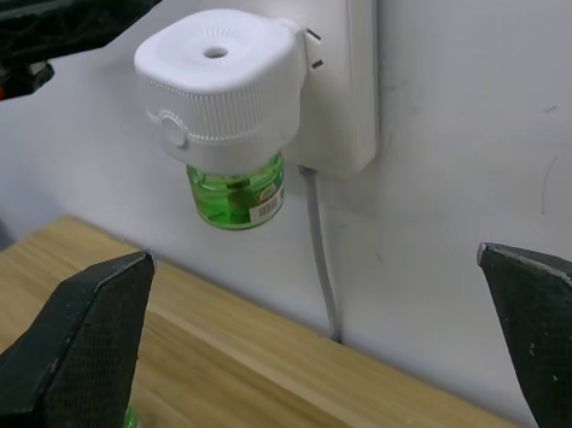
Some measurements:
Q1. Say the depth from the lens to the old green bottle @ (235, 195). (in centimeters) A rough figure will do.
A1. Relative to the camera, the old green bottle @ (235, 195) sits at a depth of 20 cm.

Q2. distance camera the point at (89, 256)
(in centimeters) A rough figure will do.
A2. From the lens, the point at (89, 256) is about 53 cm away.

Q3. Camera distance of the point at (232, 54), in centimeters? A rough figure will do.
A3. The point at (232, 54) appears at a camera distance of 17 cm.

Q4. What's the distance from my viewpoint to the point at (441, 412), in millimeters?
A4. From where the picture was taken, the point at (441, 412) is about 308 mm away.

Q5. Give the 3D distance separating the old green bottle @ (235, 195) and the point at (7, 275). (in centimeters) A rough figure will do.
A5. The segment joining the old green bottle @ (235, 195) and the point at (7, 275) has a length of 46 cm.

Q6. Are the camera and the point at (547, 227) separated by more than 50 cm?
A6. No.

